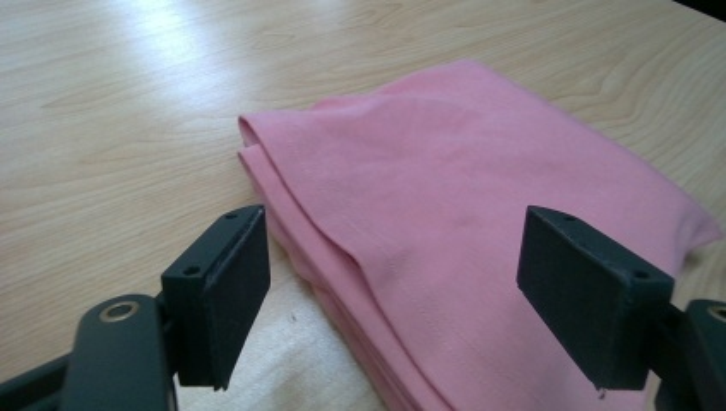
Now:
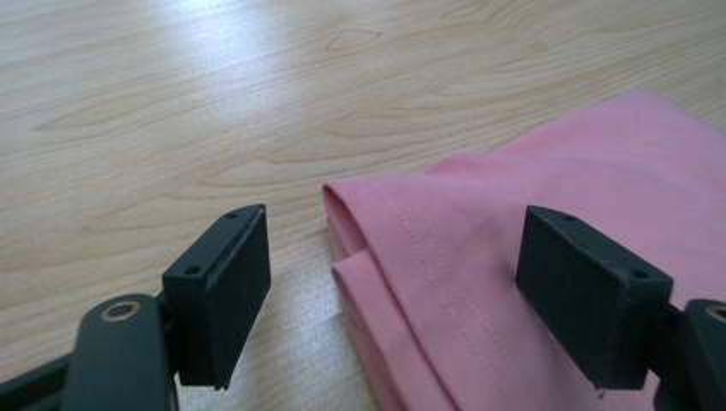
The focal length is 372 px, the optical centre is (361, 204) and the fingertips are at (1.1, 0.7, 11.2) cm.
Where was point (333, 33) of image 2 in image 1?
[258, 38]
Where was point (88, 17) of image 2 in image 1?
[75, 36]
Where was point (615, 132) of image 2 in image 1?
[441, 83]
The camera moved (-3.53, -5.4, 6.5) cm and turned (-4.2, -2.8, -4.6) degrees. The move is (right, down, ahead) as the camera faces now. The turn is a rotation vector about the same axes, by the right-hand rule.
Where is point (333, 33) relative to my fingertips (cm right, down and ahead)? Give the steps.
Same point in image 1: (258, 38)
Lens distortion: small
Without the rotation = (258, 38) rotated by (4.2, 2.8, 4.6) degrees = (289, -1)
Parallax in x = 289 - 333 = -44 px
Pixels from centre = 289 - 361 = -72 px
Depth = (focal length · move right - pixels from centre · move ahead) / parallax = (372 · (-3.53) - (-72) · 6.5) / (-44) = (-1313.16 - (-468)) / (-44) = -845.16 / (-44) = 19.2 cm
Right of the camera = (x - centre x) · depth / focal length = (333 - 361) · 19.2 / 372 = -1.4 cm
Down from the camera = (y - centre y) · depth / focal length = (33 - 204) · 19.2 / 372 = -8.8 cm
From the fingertips = (right, down, depth) - fingertips = (-1.4, -8.8, 19.2) - (1.1, 0.7, 11.2) = (-2.5, -9.5, 8.0) cm
If I closed now, would that point be between the fingertips? no
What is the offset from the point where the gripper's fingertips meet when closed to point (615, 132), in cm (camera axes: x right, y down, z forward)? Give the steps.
Same point in image 1: (441, 83)
Lens distortion: small
Without the rotation = (441, 83) rotated by (4.2, 2.8, 4.6) degrees = (474, 58)
Parallax in x = 474 - 615 = -141 px
Pixels from centre = 474 - 361 = 113 px
Depth = (focal length · move right - pixels from centre · move ahead) / parallax = (372 · (-3.53) - 113 · 6.5) / (-141) = (-1313.16 - 734.5) / (-141) = -2047.66 / (-141) = 14.5 cm
Right of the camera = (x - centre x) · depth / focal length = (615 - 361) · 14.5 / 372 = 9.9 cm
Down from the camera = (y - centre y) · depth / focal length = (132 - 204) · 14.5 / 372 = -2.8 cm
From the fingertips = (right, down, depth) - fingertips = (9.9, -2.8, 14.5) - (1.1, 0.7, 11.2) = (8.8, -3.5, 3.3) cm
If I closed now, would that point be between the fingertips? no
